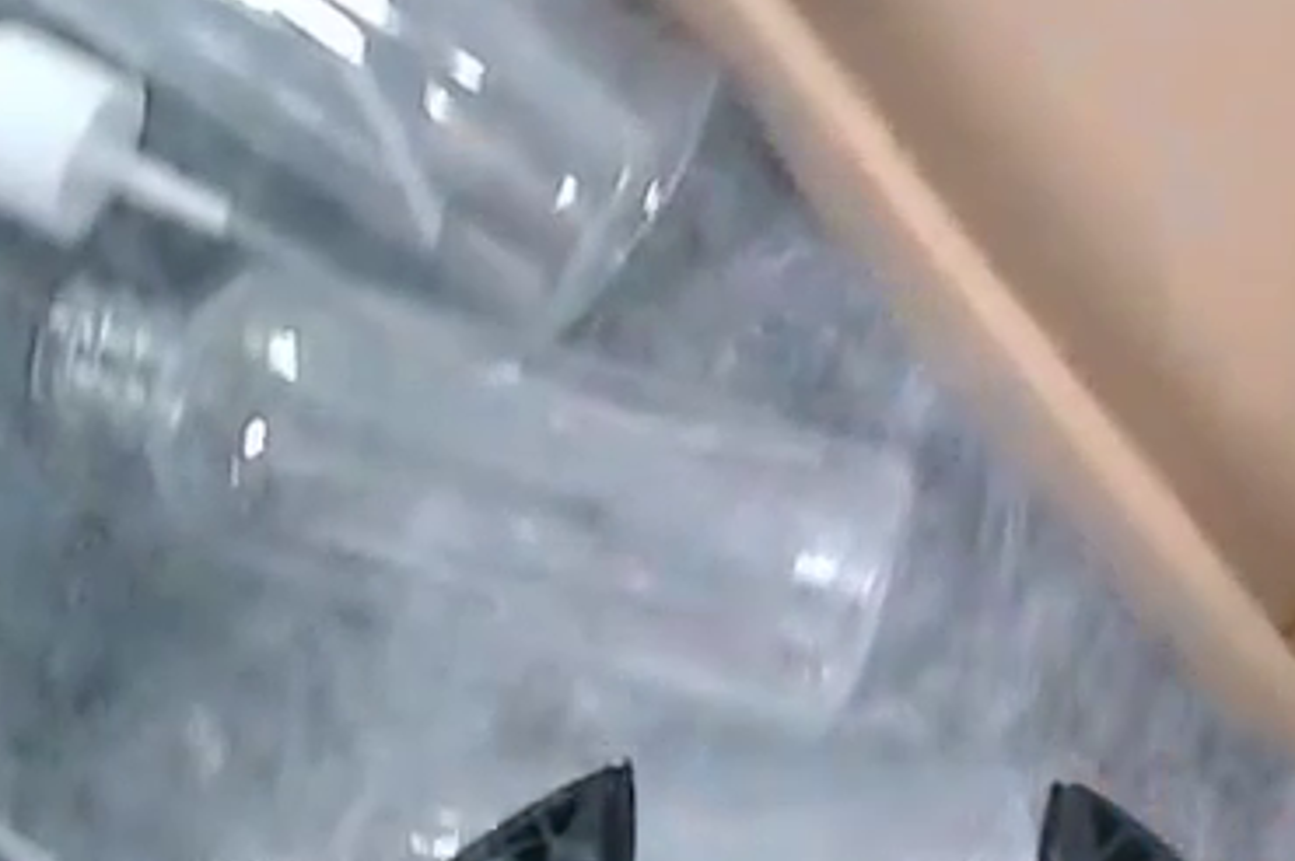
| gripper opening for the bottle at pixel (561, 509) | 4cm |
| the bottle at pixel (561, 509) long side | 13cm |
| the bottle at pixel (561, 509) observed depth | 24cm |
